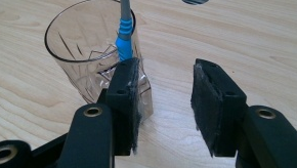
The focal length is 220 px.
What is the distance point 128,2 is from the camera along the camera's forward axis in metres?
0.131

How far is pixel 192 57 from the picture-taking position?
0.921ft

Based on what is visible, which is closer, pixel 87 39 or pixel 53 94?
pixel 87 39

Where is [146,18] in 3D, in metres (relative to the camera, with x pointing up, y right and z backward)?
(0.101, -0.002, -0.334)

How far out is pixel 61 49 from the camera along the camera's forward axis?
20.7cm

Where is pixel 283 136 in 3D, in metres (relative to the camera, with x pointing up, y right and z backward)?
(-0.014, 0.037, -0.062)

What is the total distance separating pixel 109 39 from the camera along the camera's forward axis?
0.800 feet

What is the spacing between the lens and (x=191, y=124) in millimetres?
232

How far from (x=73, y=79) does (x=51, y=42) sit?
3.7 cm

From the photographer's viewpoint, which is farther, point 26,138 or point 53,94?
point 53,94

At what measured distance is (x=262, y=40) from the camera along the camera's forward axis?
284 millimetres

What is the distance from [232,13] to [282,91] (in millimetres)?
136

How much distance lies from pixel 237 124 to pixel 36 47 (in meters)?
0.322

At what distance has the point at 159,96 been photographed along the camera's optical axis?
25.5cm

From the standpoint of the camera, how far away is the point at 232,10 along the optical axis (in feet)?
1.054

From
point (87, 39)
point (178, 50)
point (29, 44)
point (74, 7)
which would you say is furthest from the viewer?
point (29, 44)

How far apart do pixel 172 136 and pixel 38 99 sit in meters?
0.167

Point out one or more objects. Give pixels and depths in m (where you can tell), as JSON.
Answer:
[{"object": "clear cut-glass tumbler", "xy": [85, 54]}, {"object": "toothbrush", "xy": [122, 23], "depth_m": 0.140}]
